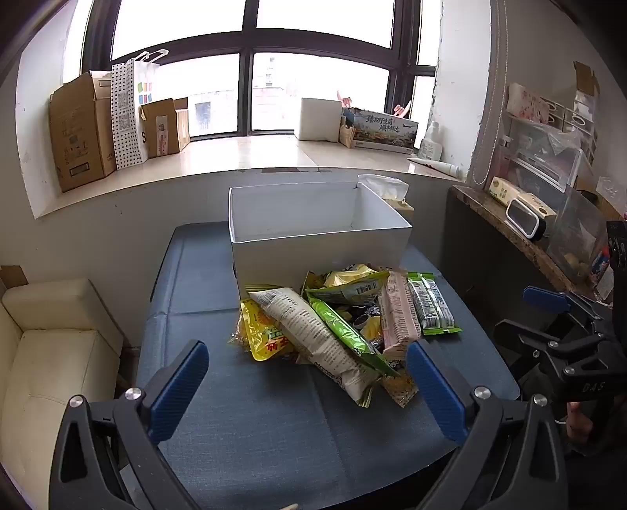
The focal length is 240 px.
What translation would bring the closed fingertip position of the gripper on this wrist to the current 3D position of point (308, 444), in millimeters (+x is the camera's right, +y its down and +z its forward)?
(-1, 162, 93)

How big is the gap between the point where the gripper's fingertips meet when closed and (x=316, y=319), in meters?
0.145

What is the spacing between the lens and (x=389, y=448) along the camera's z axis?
0.715ft

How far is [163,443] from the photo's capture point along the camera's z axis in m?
0.193

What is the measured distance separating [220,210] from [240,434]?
0.505 m

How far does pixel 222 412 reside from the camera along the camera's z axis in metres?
0.242

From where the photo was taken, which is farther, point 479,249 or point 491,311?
point 491,311

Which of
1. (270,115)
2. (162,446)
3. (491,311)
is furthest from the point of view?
(491,311)

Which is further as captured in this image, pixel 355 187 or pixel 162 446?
pixel 355 187

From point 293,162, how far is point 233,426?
57.9cm

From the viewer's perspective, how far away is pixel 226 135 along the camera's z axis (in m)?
0.892

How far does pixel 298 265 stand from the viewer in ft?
1.161

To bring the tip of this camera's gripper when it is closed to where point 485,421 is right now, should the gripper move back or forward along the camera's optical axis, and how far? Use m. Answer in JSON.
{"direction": "back", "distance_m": 0.081}

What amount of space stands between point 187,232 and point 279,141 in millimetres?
528

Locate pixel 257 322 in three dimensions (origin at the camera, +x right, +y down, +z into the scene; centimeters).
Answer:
(-6.9, 6.7, 31.2)

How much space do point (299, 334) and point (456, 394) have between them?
8.35 inches

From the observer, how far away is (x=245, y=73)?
2.406 feet

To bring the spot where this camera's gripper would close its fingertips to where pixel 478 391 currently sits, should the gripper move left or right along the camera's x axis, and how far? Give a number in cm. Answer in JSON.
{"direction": "right", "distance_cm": 6.1}

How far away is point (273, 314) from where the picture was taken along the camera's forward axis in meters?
0.281

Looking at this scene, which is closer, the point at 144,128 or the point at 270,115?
the point at 144,128

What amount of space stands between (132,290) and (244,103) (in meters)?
0.864

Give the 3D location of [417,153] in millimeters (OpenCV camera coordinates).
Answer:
(485, -533, 910)

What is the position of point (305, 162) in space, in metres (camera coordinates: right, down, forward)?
(-0.011, -0.289, 0.590)

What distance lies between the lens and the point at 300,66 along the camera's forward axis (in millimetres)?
782

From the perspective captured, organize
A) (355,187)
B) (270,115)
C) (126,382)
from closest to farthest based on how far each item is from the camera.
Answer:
1. (355,187)
2. (126,382)
3. (270,115)

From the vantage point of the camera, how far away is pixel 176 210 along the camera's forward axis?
1.733 feet

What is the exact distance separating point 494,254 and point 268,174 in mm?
1222
